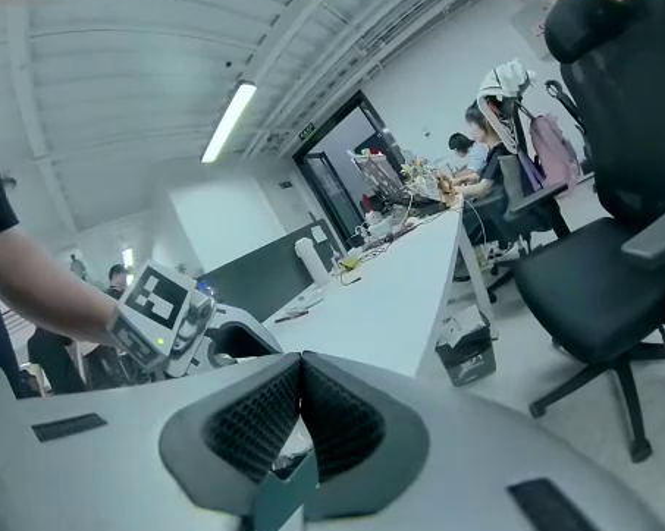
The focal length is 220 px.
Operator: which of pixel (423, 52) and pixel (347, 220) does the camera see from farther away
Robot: pixel (347, 220)
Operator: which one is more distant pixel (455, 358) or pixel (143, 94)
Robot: pixel (143, 94)
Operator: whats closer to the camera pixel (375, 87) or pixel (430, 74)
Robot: pixel (430, 74)
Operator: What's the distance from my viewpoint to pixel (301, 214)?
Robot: 3.64m
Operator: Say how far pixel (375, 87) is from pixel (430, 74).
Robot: 0.83m
